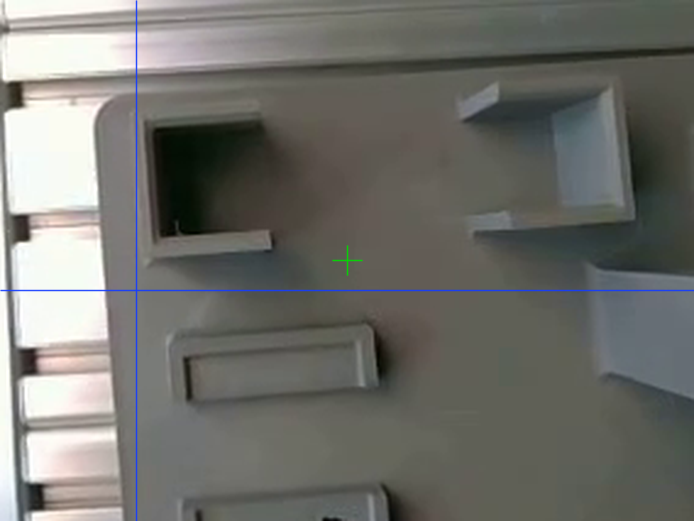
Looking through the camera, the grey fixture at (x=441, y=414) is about 29 cm away.
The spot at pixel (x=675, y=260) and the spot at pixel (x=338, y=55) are 12 cm apart.
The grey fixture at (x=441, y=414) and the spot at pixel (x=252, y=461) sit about 6 cm from each other.
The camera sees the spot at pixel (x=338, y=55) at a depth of 29 cm.
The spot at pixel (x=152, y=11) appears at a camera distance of 28 cm.
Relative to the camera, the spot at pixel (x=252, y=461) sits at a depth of 28 cm.
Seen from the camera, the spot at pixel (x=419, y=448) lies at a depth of 29 cm.
